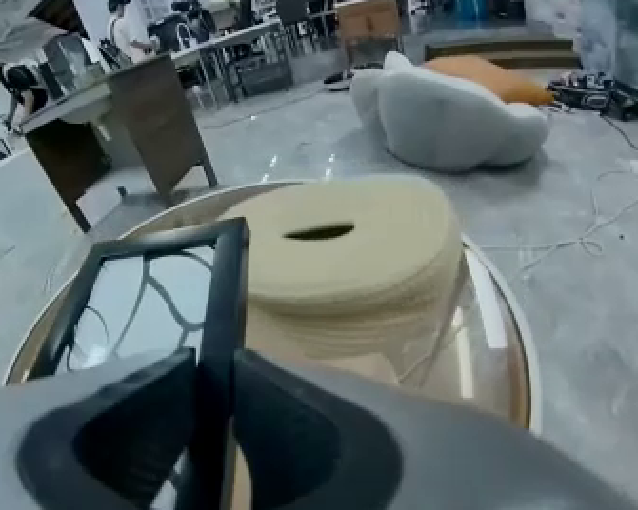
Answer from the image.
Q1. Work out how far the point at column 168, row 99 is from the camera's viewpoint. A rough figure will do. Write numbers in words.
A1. one hundred five centimetres

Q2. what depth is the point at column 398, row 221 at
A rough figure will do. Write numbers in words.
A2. twenty-four centimetres

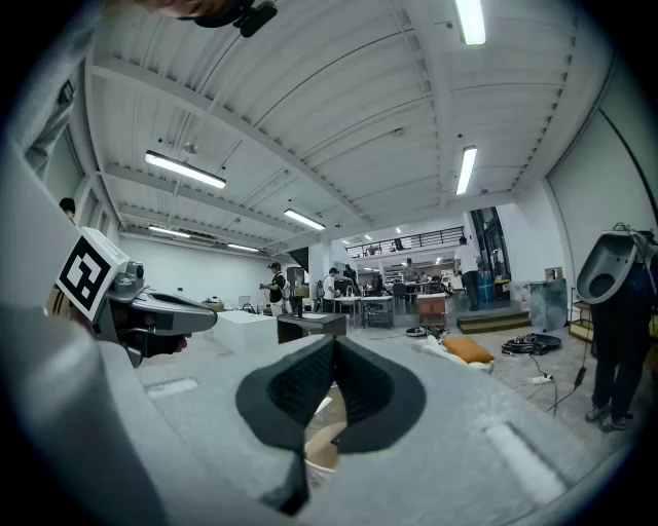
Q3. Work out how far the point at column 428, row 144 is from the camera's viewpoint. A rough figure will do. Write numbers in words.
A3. one hundred sixty-eight centimetres

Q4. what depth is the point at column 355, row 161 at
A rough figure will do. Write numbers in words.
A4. two hundred twelve centimetres

